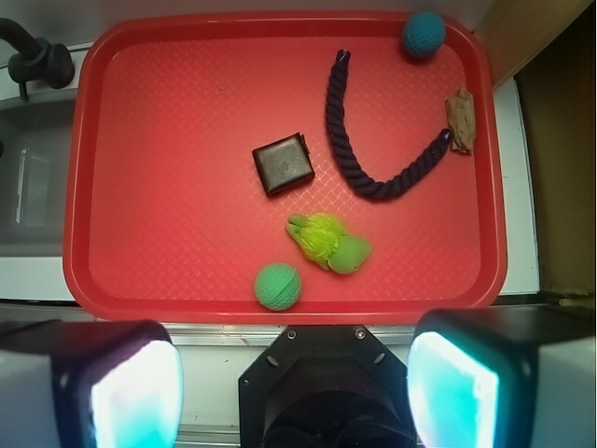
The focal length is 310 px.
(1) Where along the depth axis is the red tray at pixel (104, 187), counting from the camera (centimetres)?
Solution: 30.7 centimetres
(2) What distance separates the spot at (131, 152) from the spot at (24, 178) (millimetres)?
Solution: 128 millimetres
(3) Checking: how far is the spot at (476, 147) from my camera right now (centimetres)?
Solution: 29.2 centimetres
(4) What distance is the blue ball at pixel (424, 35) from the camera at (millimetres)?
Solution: 278 millimetres
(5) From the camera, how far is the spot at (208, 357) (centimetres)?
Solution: 28.8 centimetres
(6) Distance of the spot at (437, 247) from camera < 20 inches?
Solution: Yes
